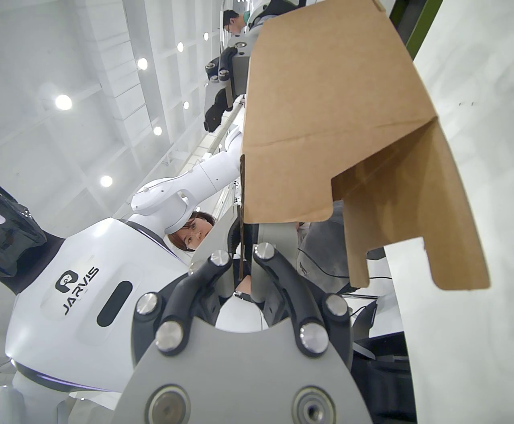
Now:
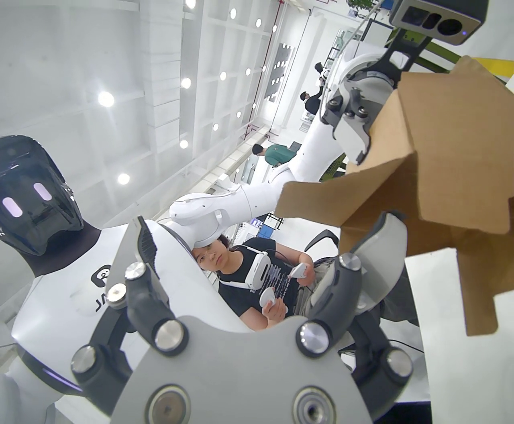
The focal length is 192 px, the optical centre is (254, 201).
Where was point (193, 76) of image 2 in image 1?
[148, 55]
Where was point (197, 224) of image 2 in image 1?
[161, 211]
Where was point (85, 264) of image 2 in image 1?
[49, 274]
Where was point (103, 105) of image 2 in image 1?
[62, 109]
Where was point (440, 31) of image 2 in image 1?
out of view
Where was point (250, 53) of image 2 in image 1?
[204, 14]
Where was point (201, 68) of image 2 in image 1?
[154, 43]
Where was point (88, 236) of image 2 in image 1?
[54, 248]
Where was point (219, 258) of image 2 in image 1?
[205, 235]
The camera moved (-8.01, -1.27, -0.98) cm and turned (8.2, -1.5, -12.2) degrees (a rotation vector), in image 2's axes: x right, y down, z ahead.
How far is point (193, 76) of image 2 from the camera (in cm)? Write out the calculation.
In image 1: (148, 55)
Lens distortion: too large to triangulate
Depth ≈ 396.4 cm
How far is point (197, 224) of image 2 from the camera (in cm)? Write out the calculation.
In image 1: (161, 211)
Lens distortion: small
Without the rotation = (161, 211) rotated by (-8.2, 1.5, 12.2) degrees = (163, 219)
Disparity in x = 163 - 197 = -34 px
Pixels from centre = 163 - 254 = -91 px
Depth = (focal length × move right - pixels from centre × move ahead) / disparity = (192 × (-8.01) - (-91) × (-0.98)) / (-34) = (-1537.92 - 89.18) / (-34) = -1627.1 / (-34) = 47.9 cm
